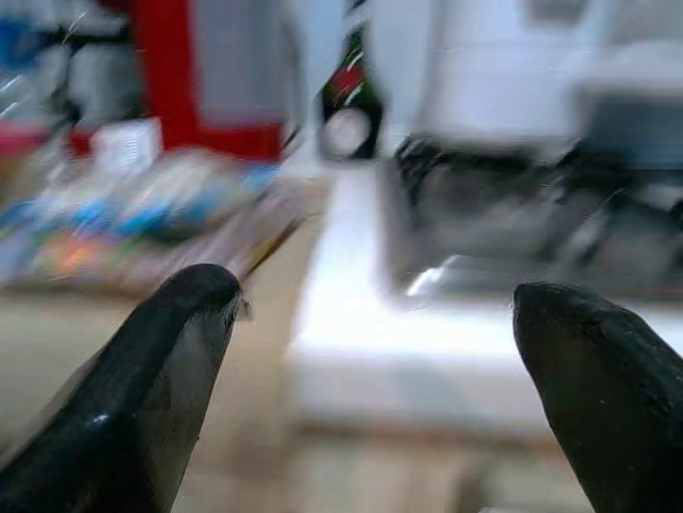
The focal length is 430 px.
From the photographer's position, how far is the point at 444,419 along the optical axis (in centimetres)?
19.2

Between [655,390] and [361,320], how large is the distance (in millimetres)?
143

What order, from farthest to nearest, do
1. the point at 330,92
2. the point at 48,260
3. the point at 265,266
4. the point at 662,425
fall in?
the point at 330,92, the point at 265,266, the point at 48,260, the point at 662,425

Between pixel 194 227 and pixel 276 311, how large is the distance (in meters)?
0.056

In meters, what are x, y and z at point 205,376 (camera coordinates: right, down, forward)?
(-0.027, 0.025, 0.084)

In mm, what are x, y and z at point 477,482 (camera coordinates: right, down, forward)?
(66, 112, 209)

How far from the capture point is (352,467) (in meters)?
0.202

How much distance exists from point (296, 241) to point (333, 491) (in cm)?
14.2

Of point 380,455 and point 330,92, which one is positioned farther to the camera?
point 330,92

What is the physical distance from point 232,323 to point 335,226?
220mm

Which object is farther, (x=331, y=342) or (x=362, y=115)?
(x=362, y=115)

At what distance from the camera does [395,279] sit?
0.233 m

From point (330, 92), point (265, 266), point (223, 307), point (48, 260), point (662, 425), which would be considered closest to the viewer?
point (662, 425)

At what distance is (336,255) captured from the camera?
261 millimetres

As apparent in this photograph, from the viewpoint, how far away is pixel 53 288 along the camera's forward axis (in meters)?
0.182

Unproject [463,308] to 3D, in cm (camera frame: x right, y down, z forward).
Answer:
(5.8, 2.7, 20.6)

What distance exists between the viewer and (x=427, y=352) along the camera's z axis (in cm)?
18.5

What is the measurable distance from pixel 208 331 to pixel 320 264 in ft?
0.553

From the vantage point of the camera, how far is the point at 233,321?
0.323ft

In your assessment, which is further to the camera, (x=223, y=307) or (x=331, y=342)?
(x=331, y=342)

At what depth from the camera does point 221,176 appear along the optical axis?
0.246 meters

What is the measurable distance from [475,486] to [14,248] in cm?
23.8

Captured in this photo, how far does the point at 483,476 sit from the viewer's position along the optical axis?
207 mm
